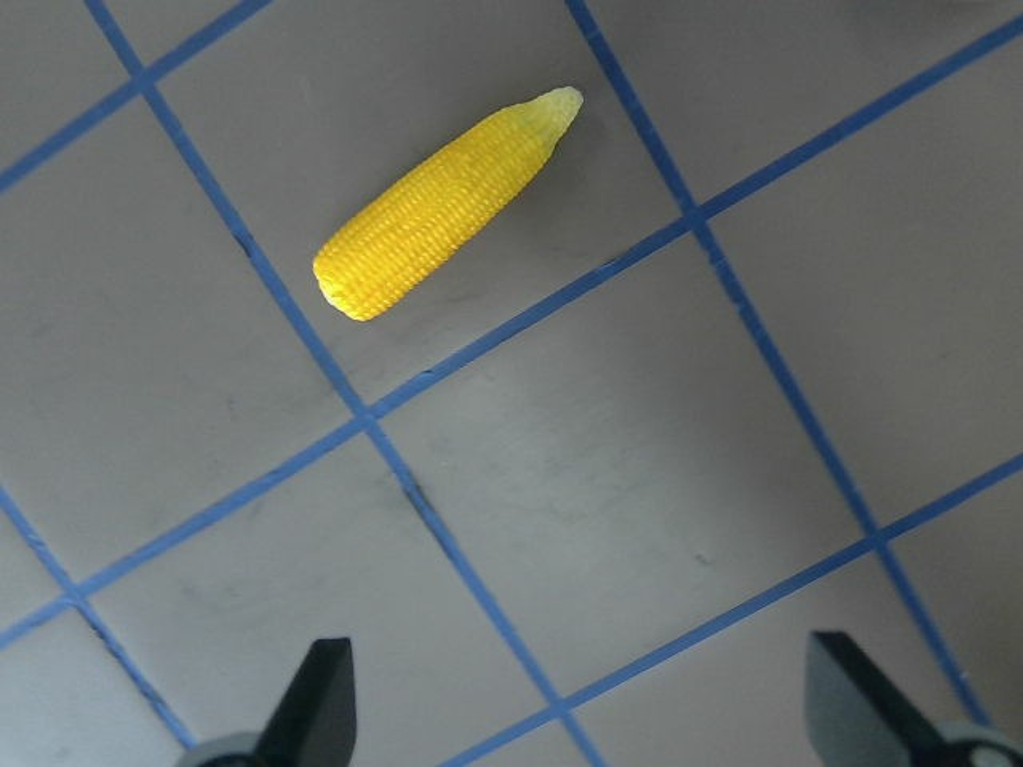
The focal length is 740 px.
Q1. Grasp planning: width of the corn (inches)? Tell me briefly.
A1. It measures about 1.9 inches.

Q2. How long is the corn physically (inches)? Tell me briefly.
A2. 7.3 inches end to end.

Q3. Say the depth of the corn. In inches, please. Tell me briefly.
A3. Maybe 16.0 inches.

